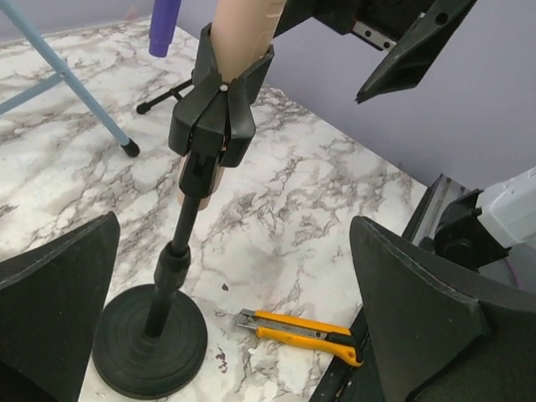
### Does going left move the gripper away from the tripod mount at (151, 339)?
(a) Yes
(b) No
b

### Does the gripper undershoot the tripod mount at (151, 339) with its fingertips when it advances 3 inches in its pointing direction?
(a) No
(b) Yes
a

